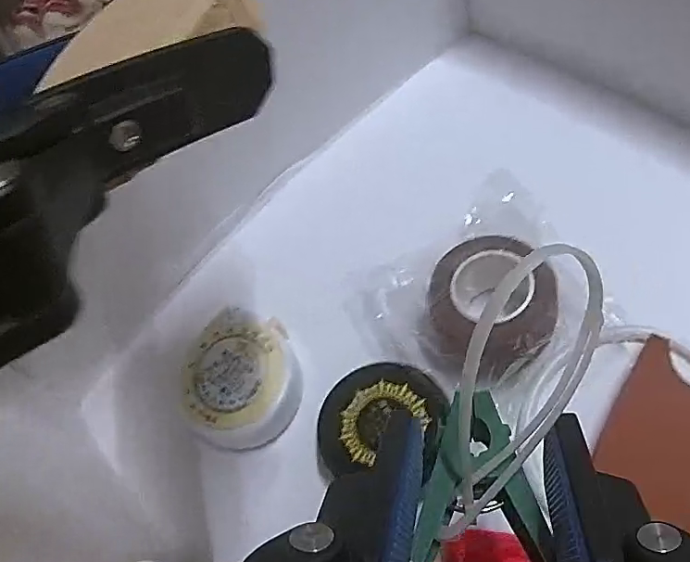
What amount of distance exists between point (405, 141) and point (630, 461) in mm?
189

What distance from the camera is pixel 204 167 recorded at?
0.835ft

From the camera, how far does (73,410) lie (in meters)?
0.258

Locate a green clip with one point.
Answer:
(471, 464)

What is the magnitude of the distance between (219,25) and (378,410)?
0.448 feet

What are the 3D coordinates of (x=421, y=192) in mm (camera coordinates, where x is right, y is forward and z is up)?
(35, 265, 41)

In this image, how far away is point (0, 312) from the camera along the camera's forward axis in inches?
2.27

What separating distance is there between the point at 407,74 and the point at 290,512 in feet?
0.760

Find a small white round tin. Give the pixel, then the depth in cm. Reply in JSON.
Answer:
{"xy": [240, 380], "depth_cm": 22.2}

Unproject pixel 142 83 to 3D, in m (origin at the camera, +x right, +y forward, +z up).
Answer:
(-0.036, 0.090, 0.033)

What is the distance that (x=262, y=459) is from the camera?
222 millimetres

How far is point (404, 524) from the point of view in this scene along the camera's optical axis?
0.297ft

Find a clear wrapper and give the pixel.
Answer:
[400, 304]

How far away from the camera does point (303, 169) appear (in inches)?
11.55

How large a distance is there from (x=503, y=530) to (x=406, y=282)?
110 millimetres

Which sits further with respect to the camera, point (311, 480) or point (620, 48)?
point (620, 48)

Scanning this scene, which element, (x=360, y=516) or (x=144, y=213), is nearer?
(x=360, y=516)

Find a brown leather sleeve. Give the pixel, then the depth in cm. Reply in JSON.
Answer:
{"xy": [666, 436], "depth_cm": 16.3}

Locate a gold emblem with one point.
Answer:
[379, 422]

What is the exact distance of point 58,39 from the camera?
0.142 m

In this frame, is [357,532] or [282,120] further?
[282,120]

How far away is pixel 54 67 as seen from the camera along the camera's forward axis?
0.430 feet
